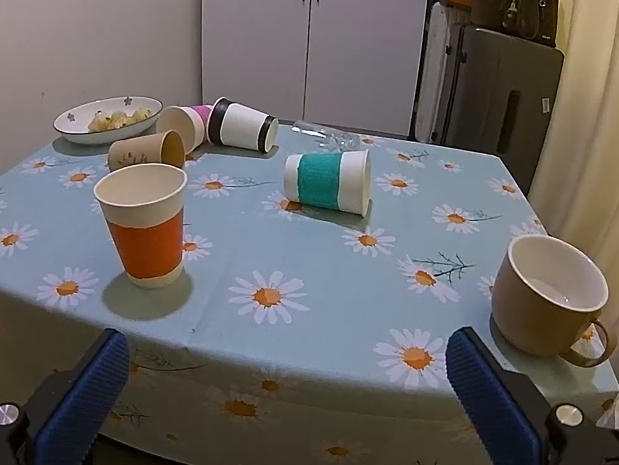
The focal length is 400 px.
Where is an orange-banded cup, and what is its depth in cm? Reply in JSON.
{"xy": [147, 227], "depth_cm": 29.5}
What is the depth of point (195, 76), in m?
1.798
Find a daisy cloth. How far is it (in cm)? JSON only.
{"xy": [290, 248], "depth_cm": 39.4}
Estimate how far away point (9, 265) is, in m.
0.341
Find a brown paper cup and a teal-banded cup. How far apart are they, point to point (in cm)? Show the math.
Brown paper cup: pixel (147, 149), depth ≈ 45.7 cm
Teal-banded cup: pixel (327, 182), depth ≈ 42.4 cm
Offset in the image plane ≈ 21.9 cm
Depth offset = 45.7 - 42.4 = 3.3 cm
Distance = sqrt(offset in the image plane^2 + depth offset^2) = sqrt(21.9^2 + 3.3^2) = 22.1 cm
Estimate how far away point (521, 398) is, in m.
0.071
